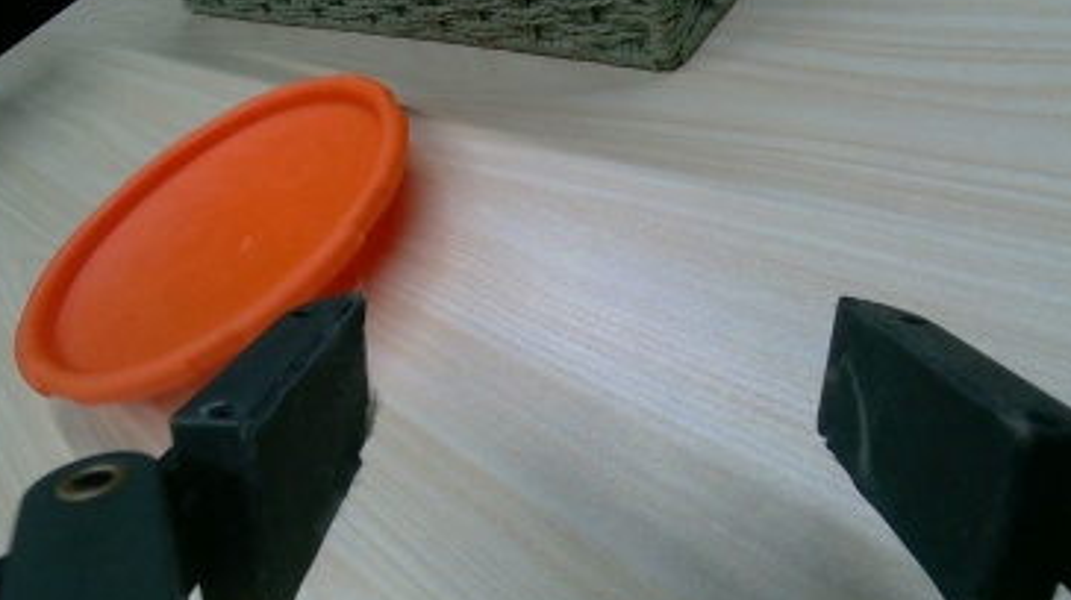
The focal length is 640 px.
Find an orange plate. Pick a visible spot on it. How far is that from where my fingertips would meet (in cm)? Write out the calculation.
Where the fingertips would meet: at (582, 319), depth ≈ 11.2 cm
Orange plate: at (219, 242), depth ≈ 24.0 cm
Forward = object depth − fingertip depth = 24.0 − 11.2 = 12.8 cm
Right of the fingertips ≈ -12.6 cm
Down from the fingertips ≈ -2.1 cm
Distance = √(forward² + right² + down²) = √(12.8² + (-12.6)² + (-2.1)²) = 18.1 cm
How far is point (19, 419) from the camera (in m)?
0.226
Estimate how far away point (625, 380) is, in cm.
15.2
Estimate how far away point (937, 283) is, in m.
0.141
